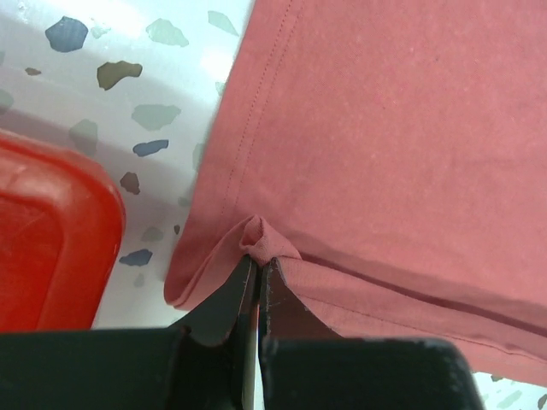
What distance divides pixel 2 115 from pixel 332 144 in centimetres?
14.9

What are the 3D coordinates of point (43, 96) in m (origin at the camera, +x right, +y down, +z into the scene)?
(-0.099, -0.046, 0.138)

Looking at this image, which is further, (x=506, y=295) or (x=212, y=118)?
(x=506, y=295)

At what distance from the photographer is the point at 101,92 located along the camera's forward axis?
0.468ft

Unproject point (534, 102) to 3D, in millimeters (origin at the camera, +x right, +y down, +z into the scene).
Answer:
(159, -65, 205)

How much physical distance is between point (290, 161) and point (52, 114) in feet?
0.36

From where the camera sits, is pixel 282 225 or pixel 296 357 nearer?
pixel 296 357

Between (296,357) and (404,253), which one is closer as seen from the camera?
(296,357)

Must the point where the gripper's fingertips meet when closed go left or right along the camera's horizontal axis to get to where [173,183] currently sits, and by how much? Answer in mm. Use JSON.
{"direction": "left", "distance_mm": 43}

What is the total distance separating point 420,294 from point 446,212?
0.199 feet

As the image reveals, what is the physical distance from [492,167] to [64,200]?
0.763 ft

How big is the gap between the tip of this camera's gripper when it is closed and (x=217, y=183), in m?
0.05

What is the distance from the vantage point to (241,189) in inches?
6.82

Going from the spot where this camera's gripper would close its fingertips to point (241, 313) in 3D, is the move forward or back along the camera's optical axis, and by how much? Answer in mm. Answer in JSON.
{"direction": "back", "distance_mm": 64}

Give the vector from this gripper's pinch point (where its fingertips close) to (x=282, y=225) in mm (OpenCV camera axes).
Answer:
(10, -15, 38)

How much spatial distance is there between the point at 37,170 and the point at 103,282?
0.109 feet

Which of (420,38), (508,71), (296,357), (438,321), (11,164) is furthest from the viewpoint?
(438,321)

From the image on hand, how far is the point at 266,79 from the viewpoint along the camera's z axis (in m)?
0.16

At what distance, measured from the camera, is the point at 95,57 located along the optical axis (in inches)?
5.44

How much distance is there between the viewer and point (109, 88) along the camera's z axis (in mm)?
143

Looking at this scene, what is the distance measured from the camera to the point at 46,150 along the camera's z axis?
80 millimetres

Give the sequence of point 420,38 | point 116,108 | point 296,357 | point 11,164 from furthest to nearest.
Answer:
point 420,38 > point 116,108 > point 11,164 > point 296,357

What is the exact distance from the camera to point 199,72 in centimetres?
15.1

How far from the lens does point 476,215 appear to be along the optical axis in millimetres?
221

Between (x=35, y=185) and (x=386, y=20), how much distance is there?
167mm

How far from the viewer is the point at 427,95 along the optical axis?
7.24 inches

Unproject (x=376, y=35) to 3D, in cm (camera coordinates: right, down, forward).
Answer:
(4.9, -8.7, 16.6)
